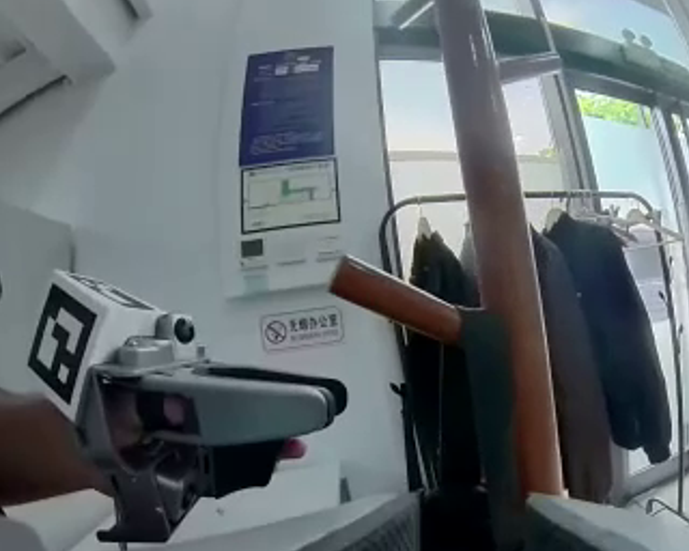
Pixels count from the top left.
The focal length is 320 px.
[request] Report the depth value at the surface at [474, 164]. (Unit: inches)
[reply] 6.5 in, roughly.
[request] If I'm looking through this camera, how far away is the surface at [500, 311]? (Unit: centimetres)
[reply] Close to 13.9 cm.
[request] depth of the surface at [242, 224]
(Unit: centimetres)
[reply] I'd estimate 103.7 cm.
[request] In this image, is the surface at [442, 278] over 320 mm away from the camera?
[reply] yes
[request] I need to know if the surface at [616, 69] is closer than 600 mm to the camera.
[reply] no
